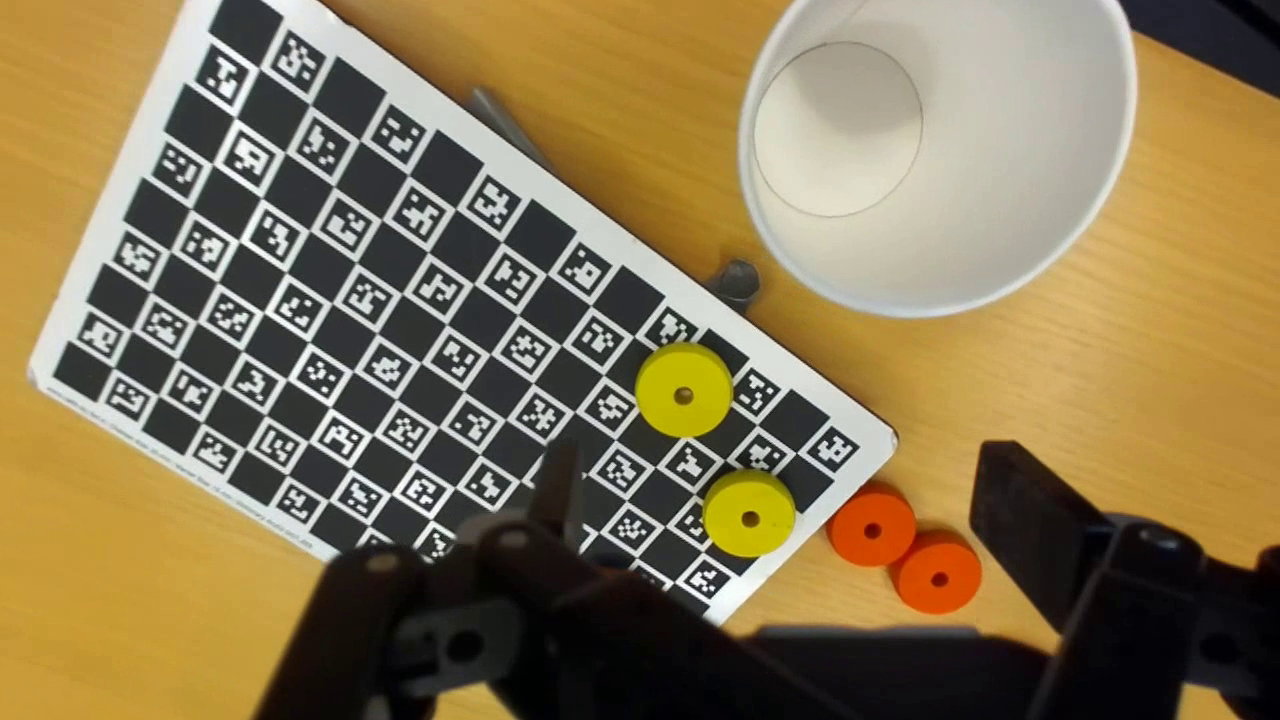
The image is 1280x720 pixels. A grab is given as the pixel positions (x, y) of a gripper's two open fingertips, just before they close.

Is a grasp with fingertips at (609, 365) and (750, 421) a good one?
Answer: Yes

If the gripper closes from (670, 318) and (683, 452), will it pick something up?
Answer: Yes

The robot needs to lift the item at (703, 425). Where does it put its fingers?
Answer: [[609, 380], [762, 391]]

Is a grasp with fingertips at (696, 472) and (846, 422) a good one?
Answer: No

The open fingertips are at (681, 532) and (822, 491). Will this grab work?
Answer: Yes

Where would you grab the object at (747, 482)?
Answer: [[677, 516], [822, 505]]

